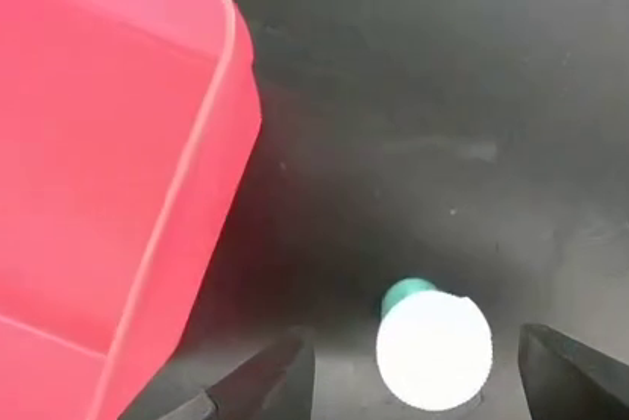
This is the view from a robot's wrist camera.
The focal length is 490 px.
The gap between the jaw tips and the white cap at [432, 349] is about 0.6 cm.
